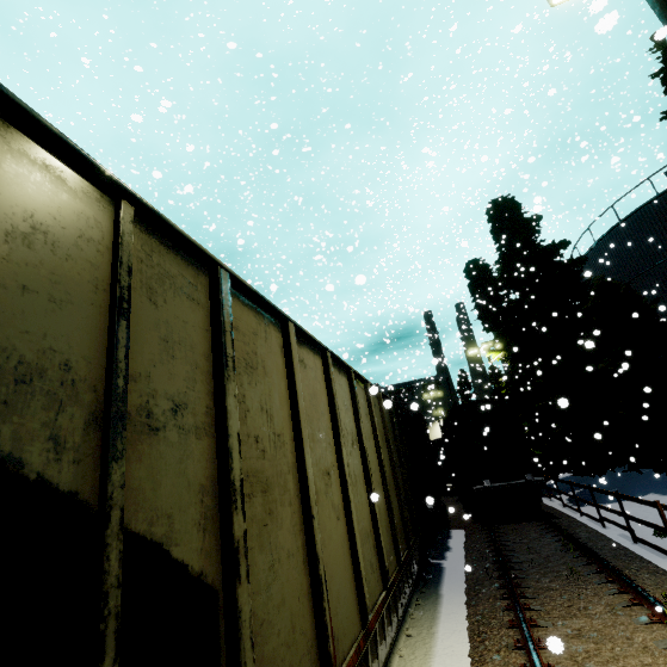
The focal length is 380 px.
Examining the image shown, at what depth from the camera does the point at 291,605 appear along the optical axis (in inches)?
99.5

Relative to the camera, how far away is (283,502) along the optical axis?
9.08 feet

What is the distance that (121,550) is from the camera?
4.51 ft

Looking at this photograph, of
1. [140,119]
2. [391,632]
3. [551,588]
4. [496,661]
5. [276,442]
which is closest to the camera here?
[276,442]

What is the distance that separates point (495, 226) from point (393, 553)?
73.1ft

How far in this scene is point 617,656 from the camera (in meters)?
5.38

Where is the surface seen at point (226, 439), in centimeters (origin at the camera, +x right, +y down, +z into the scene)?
(-61, 60, 214)

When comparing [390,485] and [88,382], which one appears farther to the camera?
[390,485]

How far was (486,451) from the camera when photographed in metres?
17.7

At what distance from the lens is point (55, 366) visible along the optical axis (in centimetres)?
134

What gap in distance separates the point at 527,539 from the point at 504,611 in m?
6.32

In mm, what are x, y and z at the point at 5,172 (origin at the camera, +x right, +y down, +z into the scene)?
(-1180, -578, 1336)

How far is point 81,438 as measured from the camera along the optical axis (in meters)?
1.38

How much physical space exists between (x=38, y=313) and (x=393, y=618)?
595 cm

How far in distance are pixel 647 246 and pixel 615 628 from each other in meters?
20.0

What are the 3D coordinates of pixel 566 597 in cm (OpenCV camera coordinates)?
(455, 517, 764)

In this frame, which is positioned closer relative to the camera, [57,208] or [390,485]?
[57,208]

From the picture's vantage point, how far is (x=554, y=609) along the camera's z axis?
7.17 m

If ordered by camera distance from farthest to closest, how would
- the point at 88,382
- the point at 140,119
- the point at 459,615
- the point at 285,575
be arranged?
the point at 459,615 → the point at 140,119 → the point at 285,575 → the point at 88,382

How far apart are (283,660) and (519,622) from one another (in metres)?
6.33

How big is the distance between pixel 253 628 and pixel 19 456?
162 cm

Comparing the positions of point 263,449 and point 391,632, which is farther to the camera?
point 391,632

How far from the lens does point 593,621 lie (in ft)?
21.3
